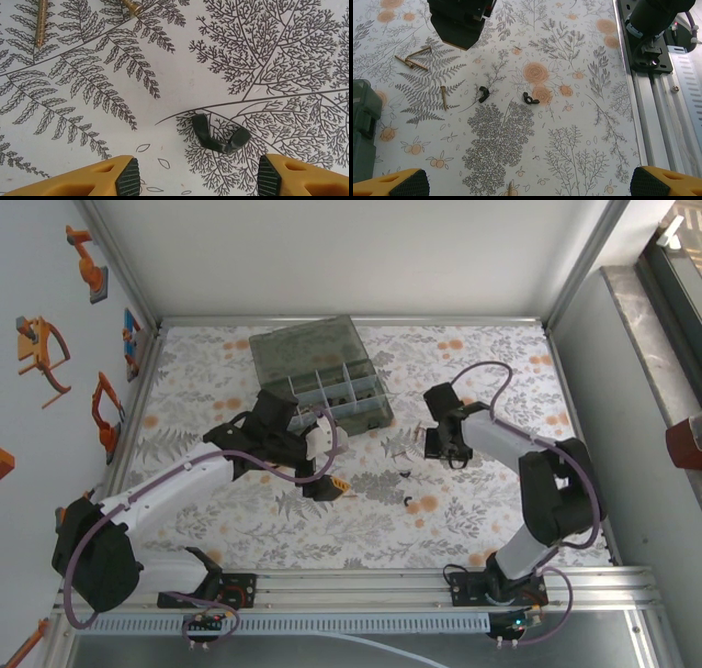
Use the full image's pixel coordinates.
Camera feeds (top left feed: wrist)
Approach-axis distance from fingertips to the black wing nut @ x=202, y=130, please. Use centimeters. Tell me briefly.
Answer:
The black wing nut @ x=202, y=130 is 2.2 centimeters ahead.
